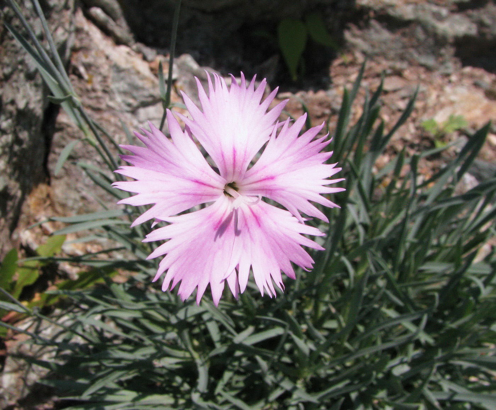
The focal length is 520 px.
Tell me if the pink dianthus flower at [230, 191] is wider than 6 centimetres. No
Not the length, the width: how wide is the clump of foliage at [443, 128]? 1.3 centimetres
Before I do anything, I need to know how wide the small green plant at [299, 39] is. 2.0 centimetres
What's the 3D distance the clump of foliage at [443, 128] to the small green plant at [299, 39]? 5.6 centimetres
